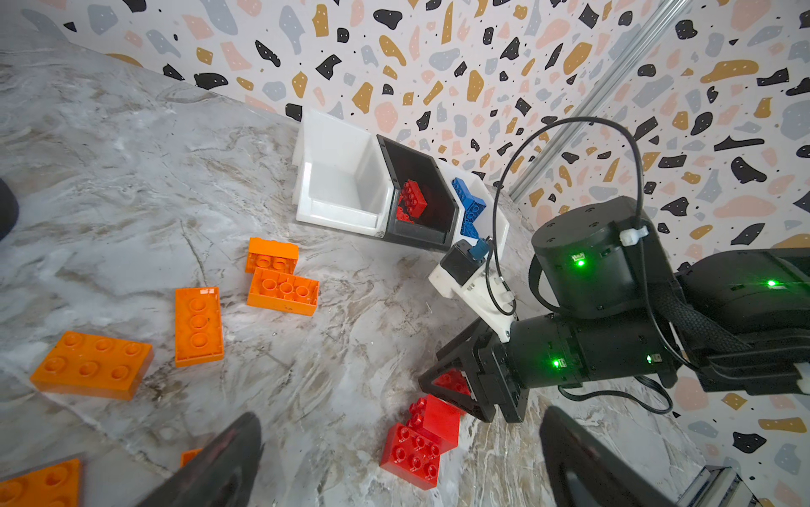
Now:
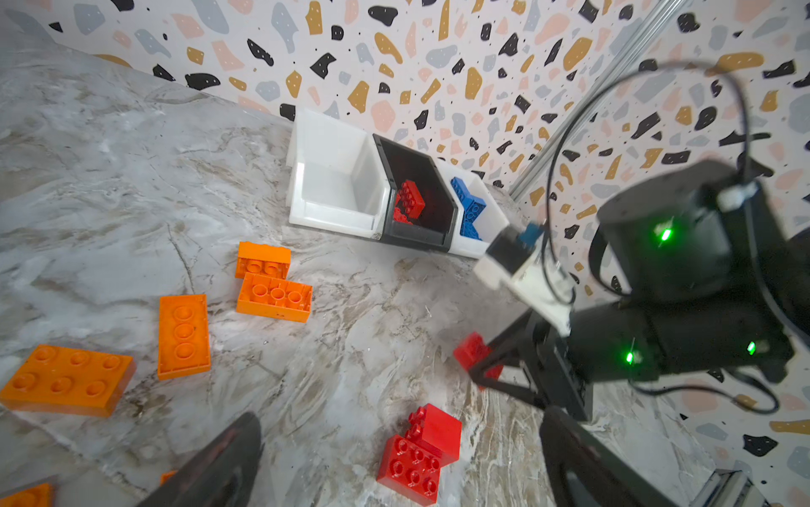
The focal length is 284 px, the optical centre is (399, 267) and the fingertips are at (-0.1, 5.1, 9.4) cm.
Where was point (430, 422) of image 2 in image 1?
[430, 411]
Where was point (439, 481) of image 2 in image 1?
[439, 467]
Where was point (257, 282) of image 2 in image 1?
[266, 276]
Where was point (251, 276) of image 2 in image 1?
[261, 270]
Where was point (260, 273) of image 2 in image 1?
[269, 268]
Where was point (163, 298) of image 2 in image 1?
[178, 290]
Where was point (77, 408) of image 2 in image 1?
[102, 391]
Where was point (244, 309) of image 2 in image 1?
[254, 302]
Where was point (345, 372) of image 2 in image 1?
[349, 363]
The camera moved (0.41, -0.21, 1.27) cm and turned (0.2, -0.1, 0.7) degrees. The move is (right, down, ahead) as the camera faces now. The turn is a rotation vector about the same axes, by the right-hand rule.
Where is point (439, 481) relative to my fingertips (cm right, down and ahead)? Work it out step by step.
Same point in image 1: (439, 467)
Lens distortion: small
Corrected for the turn = (439, 467) rotated by (-0.2, 0.1, -0.7) degrees = (442, 468)
Parallax in y = 468 − 481 = -13 px
Pixels from centre = 468 − 267 = 201 px
Depth = (focal length × move down − pixels from centre × move ahead) / parallax = (284 × (-0.21) − 201 × 1.27) / (-13) = (-59.64 − 255.27) / (-13) = -314.91 / (-13) = 24.2 cm
Right of the camera ≈ 3.4 cm
Down from the camera ≈ 17.0 cm
From the fingertips = (right, down, depth) − fingertips = (3.4, 17.0, 24.2) − (-0.1, 5.1, 9.4) = (3.5, 11.9, 14.8) cm
Is that point where the fingertips would close? no
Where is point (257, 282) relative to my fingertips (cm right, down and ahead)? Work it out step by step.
Same point in image 1: (266, 276)
Lens distortion: small
Corrected for the turn = (266, 276) rotated by (-0.2, 0.1, -0.7) degrees = (267, 279)
Parallax in x = 267 − 257 = 10 px
Pixels from centre = 267 − 399 = -132 px
Depth = (focal length × move right − pixels from centre × move ahead) / parallax = (284 × 0.41 − (-132) × 1.27) / 10 = (116.44 − (-167.64)) / 10 = 284.08 / 10 = 28.4 cm
Right of the camera ≈ -14.3 cm
Down from the camera ≈ 1.3 cm
From the fingertips = (right, down, depth) − fingertips = (-14.3, 1.3, 28.4) − (-0.1, 5.1, 9.4) = (-14.2, -3.8, 19.0) cm
Is that point where the fingertips would close? no
